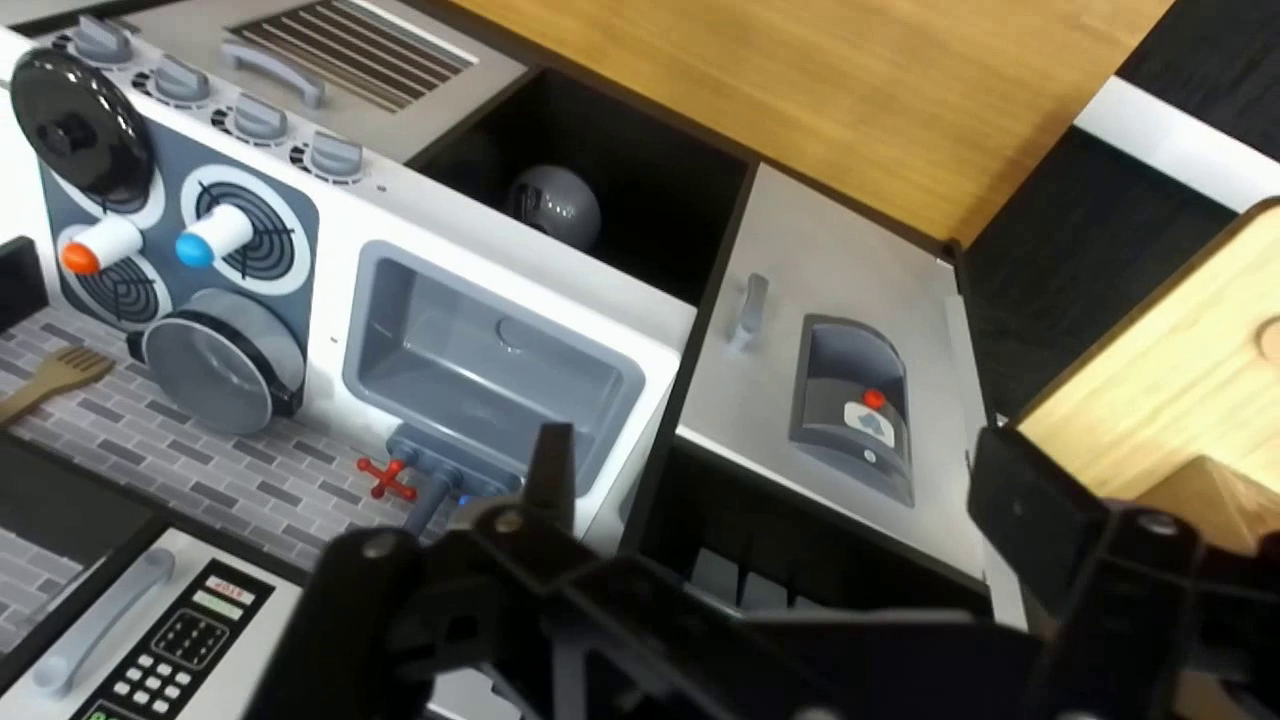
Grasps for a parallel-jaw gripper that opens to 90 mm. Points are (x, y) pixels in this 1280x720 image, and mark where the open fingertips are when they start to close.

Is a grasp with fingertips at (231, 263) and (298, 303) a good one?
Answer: No

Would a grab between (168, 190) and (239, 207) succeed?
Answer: No

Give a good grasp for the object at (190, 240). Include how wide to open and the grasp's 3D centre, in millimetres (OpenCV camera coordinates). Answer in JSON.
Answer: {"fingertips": [[178, 197], [250, 271]], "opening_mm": 73, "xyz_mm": [-336, -102, 583]}

